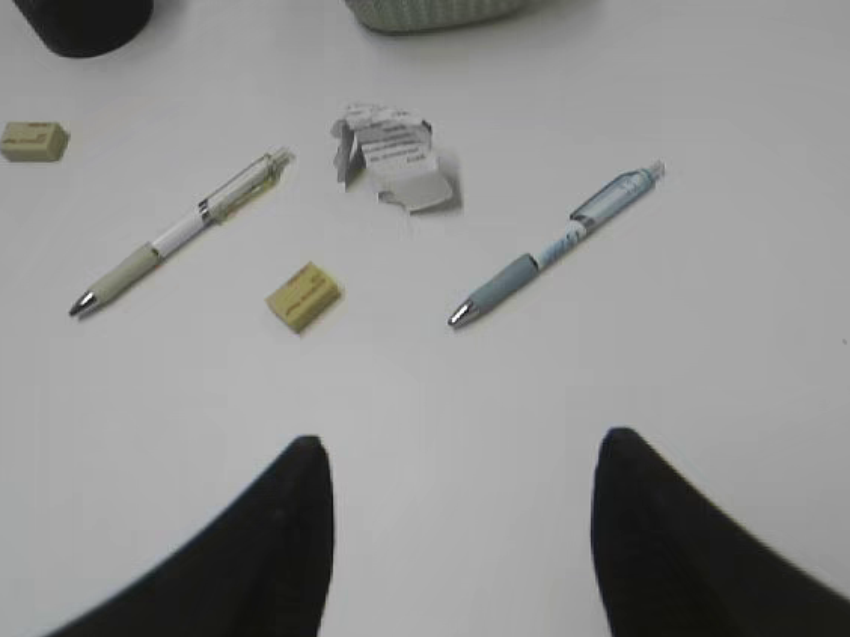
Prompt: From the camera's angle, does the pen located at (x=627, y=187) head right if it's pushed at the eraser located at (x=309, y=292)? Return JSON.
Response: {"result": "no"}

Prompt: If the eraser located at (x=309, y=292) were pulled directly toward the pen located at (x=627, y=187), would it move to the right or left in the image? Return JSON.
Response: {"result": "right"}

